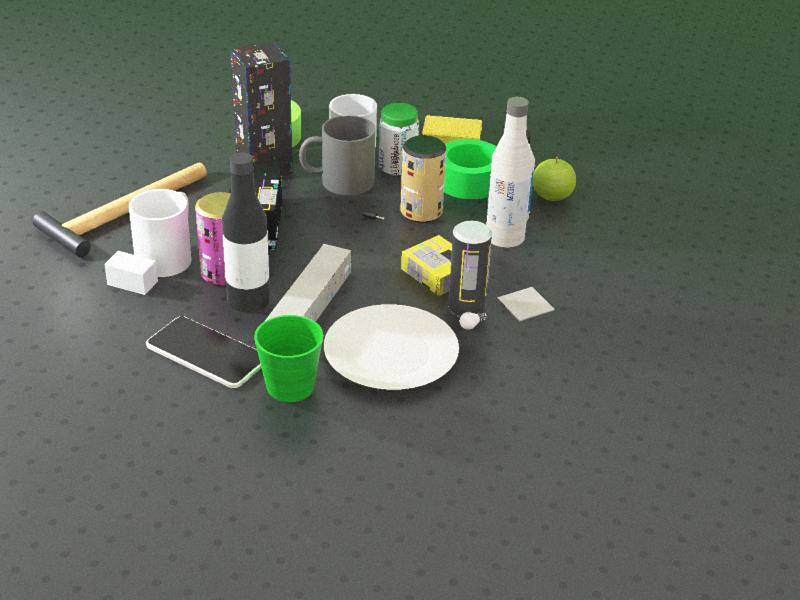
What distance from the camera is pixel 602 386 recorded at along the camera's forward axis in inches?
65.54

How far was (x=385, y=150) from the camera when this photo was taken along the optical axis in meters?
2.046

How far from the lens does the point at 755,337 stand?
175.8 cm

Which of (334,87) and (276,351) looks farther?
(334,87)

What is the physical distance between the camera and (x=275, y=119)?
1.994 meters

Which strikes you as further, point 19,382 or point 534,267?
point 534,267

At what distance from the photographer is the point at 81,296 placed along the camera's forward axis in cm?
178.7

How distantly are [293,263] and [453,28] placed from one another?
2.843 feet

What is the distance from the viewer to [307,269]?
178.7cm

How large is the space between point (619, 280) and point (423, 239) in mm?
302

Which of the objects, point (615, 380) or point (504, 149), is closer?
point (615, 380)

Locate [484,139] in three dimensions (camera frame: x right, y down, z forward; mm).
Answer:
(145, -276, 2178)

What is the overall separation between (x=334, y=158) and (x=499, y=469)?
26.03 inches

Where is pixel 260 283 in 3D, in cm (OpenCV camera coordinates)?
(-19.3, -2.3, 174.9)

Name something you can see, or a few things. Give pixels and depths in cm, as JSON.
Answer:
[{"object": "phone", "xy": [206, 351], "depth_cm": 168.5}, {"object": "box", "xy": [263, 104], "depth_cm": 196.9}]

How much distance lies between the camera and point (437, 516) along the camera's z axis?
1470 mm

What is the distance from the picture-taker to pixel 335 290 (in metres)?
1.805

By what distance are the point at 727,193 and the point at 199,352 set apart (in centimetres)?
91.7
